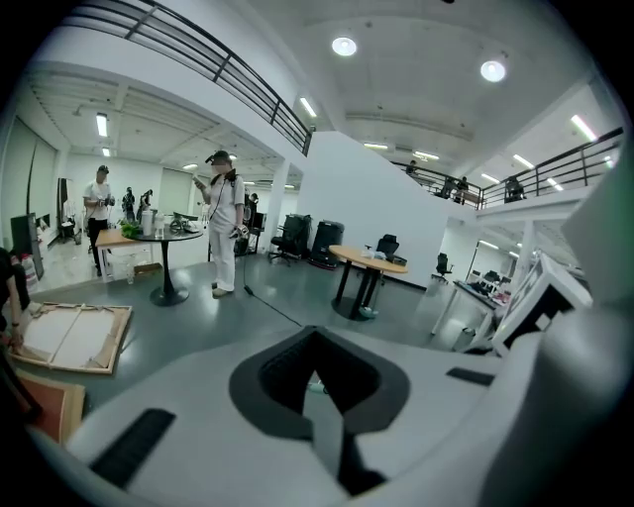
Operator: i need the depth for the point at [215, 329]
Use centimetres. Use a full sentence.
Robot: The range from the camera to the point at [215, 329] is 102.2cm.
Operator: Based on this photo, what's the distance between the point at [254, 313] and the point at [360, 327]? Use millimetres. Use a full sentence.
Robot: As the crow flies, the point at [254, 313] to the point at [360, 327] is 1140mm.
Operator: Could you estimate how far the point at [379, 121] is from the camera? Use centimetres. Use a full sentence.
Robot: The depth of the point at [379, 121] is 365.3cm.
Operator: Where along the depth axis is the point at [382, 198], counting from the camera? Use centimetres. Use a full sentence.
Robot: From the lens, the point at [382, 198] is about 323.9cm away.
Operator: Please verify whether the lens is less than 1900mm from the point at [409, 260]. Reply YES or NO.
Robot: NO
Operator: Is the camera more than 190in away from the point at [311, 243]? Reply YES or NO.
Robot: NO
